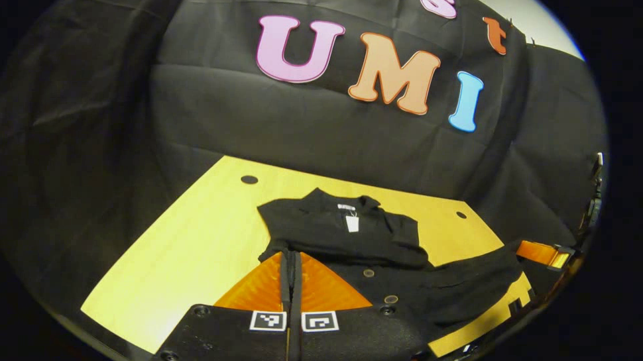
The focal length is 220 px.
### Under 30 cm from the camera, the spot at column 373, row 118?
no

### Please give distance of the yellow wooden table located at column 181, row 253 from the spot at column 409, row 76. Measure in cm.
87.8 cm

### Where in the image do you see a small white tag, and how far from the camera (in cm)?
column 352, row 223, 48.5 cm

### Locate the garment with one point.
column 374, row 246

